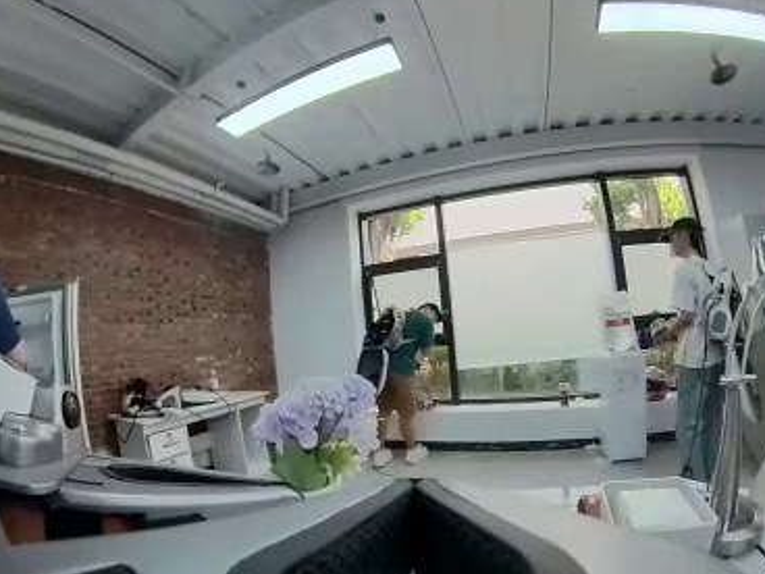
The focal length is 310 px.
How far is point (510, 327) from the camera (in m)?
2.959
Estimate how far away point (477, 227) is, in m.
3.061
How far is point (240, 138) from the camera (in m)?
2.174
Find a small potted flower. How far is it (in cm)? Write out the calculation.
Location: (317, 431)
Opposite edges: (270, 463), (374, 398)
Apparent span = √((374 - 270)² + (463 - 398)²) = 123 px
True span ≈ 12.4 cm
Distance from the camera = focal length × true span / apparent span = 310 × 12.4 / 123 = 31.3 cm
